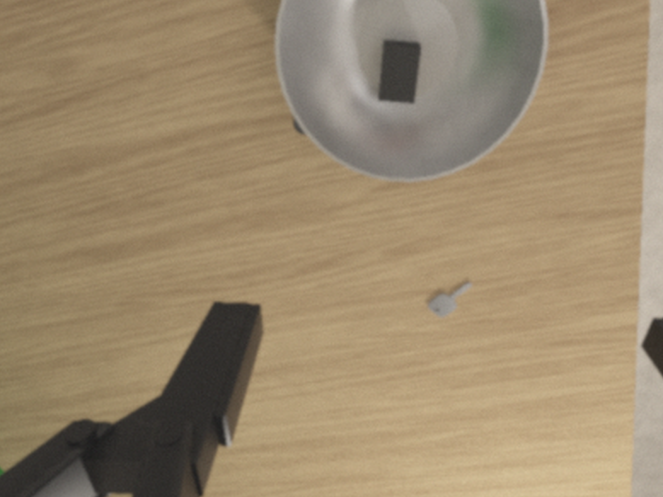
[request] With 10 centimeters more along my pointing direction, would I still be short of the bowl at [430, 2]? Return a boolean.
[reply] True
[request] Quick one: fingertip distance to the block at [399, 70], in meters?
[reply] About 0.283 meters.
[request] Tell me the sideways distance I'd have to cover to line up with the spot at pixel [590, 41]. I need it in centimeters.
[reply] Right 15.1 centimeters.
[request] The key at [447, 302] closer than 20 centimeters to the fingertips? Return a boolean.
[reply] False
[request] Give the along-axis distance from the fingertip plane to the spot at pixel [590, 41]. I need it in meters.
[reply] About 0.308 meters.
